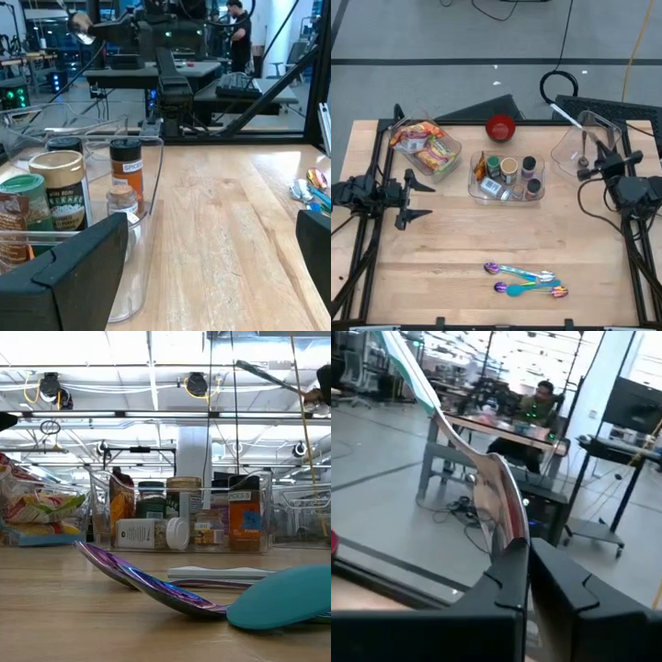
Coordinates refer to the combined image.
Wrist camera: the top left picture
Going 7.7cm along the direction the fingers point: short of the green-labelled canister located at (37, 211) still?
Yes
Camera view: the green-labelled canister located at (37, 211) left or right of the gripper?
Left
